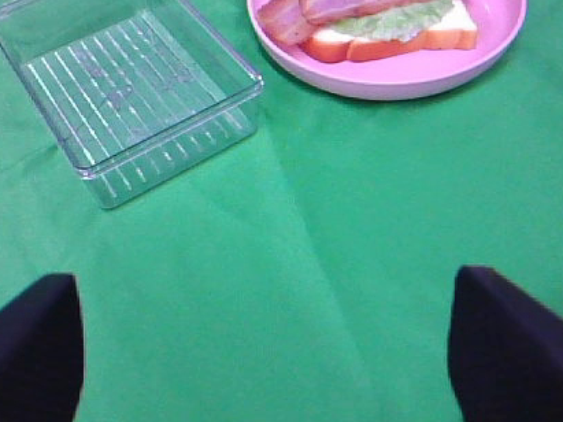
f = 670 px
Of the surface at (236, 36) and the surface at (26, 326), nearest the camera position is the surface at (26, 326).
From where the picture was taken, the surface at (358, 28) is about 49.4 centimetres away.
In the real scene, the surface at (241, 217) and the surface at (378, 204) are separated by 8.8 centimetres, point to point.
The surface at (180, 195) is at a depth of 44.7 centimetres.
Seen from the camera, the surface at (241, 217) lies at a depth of 43.5 centimetres.
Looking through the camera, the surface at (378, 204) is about 43.6 centimetres away.
